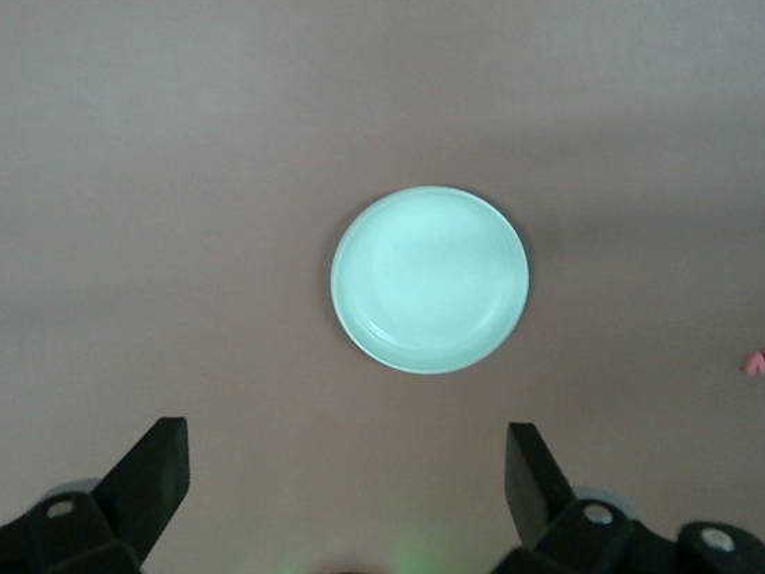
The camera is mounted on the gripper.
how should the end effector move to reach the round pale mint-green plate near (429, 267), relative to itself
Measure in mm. To get to the round pale mint-green plate: 58mm right, 3mm up and 406mm forward.
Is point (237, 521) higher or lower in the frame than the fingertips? Point (237, 521) is lower in the frame.
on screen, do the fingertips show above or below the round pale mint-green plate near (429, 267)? In the image, the fingertips are below the round pale mint-green plate near (429, 267).
